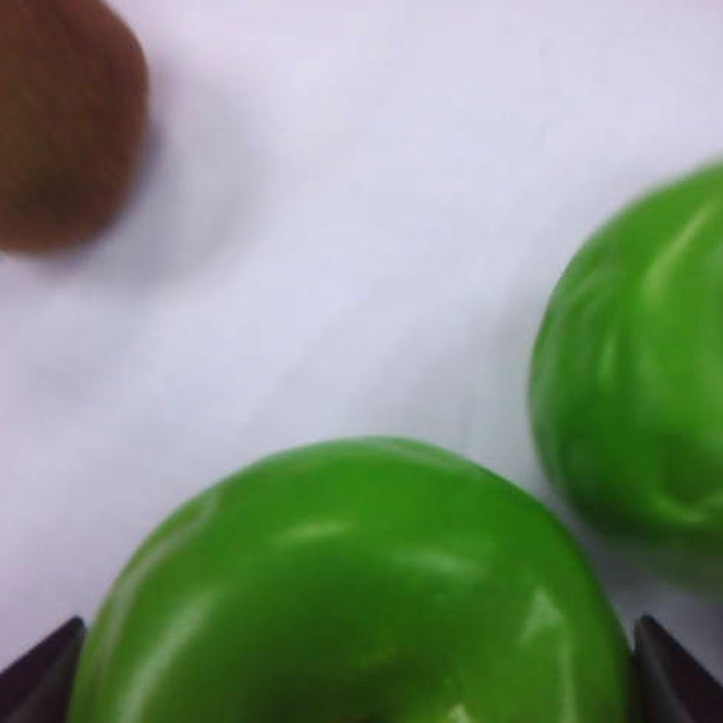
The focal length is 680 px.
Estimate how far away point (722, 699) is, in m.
0.080
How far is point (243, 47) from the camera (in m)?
0.205
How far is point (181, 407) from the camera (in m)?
0.183
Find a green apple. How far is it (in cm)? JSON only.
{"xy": [365, 580], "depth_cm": 8.3}
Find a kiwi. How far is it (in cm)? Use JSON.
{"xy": [44, 79], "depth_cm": 15.4}
